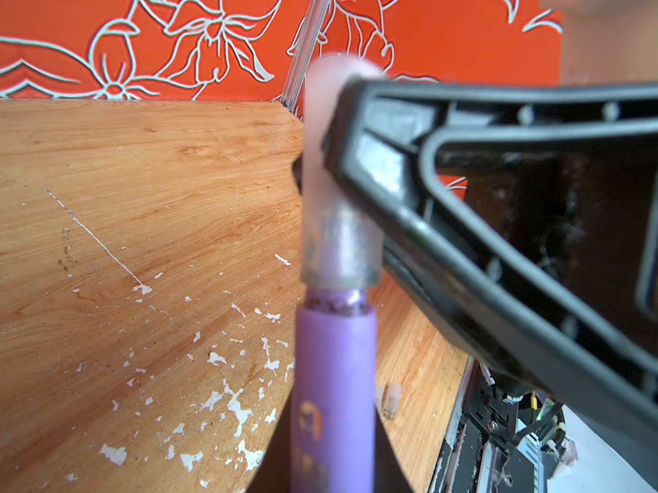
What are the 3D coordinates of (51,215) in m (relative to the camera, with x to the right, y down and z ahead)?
(-0.313, -0.033, 0.304)

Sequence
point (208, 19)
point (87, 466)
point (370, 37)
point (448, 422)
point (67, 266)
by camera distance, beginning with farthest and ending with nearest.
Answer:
point (370, 37)
point (208, 19)
point (67, 266)
point (87, 466)
point (448, 422)

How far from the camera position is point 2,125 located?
348mm

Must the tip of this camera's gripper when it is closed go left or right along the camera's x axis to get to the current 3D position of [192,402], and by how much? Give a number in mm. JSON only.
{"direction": "left", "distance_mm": 122}

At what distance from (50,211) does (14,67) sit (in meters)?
0.266

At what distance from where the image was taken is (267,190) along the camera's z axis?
50.0cm

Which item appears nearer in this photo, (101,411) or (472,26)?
(101,411)

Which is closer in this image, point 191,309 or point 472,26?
point 191,309

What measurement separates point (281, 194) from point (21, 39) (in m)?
0.418

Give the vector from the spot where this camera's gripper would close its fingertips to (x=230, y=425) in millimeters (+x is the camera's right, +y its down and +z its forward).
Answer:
(-87, 104, 161)

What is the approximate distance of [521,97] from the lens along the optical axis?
0.051 m

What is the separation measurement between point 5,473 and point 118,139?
0.396 m

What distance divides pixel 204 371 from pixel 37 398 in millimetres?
120

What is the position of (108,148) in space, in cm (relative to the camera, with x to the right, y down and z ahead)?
(-32.9, -13.8, 40.1)

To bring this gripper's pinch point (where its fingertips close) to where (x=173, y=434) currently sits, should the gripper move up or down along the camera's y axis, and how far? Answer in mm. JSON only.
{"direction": "down", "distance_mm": 99}

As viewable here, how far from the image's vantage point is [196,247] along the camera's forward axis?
14.14 inches

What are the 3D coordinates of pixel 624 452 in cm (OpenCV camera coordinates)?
(46.5, 30.5, 45.8)

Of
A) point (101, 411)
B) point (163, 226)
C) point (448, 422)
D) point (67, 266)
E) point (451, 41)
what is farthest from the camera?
point (451, 41)

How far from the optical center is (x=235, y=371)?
28.6 centimetres

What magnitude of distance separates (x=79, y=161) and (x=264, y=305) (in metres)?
0.314

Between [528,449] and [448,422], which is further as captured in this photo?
[528,449]

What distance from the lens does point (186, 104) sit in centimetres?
56.7

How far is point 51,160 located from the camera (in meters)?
0.348

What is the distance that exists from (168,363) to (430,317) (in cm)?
27.5

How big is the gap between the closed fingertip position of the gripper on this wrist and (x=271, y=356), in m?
0.235

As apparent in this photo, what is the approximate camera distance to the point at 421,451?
318 millimetres

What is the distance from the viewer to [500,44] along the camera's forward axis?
1.766ft
